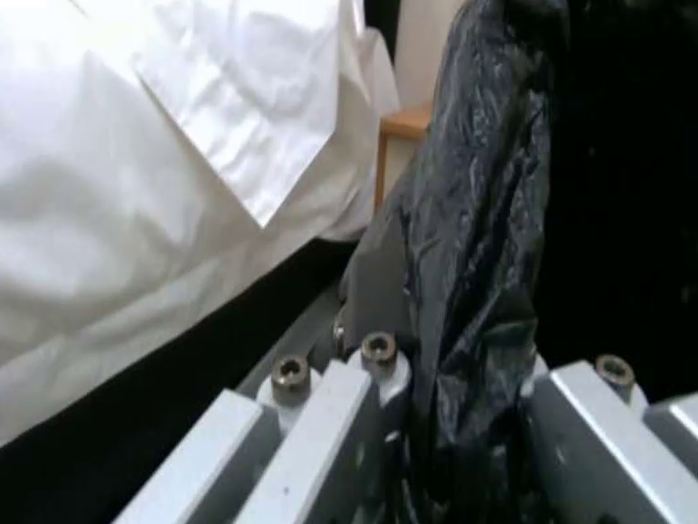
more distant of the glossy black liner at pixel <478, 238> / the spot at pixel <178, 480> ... the glossy black liner at pixel <478, 238>
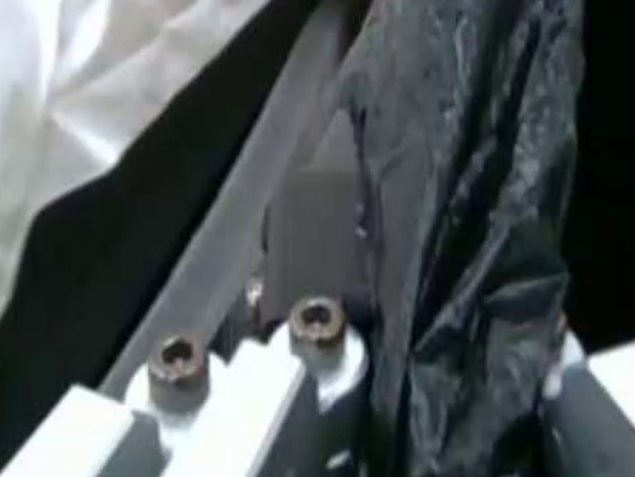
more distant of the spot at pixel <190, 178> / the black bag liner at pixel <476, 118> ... the spot at pixel <190, 178>
